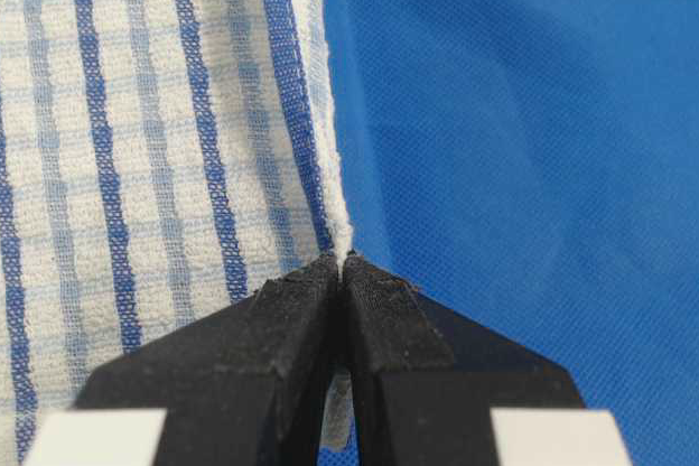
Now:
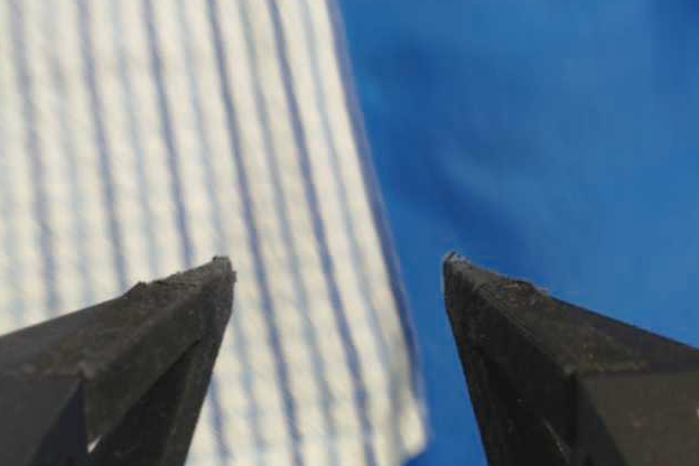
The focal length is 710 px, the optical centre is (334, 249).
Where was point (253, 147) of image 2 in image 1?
out of view
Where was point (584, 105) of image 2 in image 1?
out of view
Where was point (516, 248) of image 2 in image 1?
[583, 63]
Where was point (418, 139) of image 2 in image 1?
out of view
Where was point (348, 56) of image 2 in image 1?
out of view
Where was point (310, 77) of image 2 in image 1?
out of view
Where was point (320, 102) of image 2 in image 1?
out of view
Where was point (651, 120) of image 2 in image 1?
out of view
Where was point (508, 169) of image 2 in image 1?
out of view
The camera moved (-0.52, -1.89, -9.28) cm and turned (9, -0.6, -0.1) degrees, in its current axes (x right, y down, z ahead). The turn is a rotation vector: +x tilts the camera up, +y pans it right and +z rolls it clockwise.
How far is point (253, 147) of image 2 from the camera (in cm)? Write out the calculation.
In image 1: out of view, so can't triangulate
Depth by eye: about 29.6 cm
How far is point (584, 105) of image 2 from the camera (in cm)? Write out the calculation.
In image 1: out of view, so can't triangulate
Depth by eye: about 31.2 cm
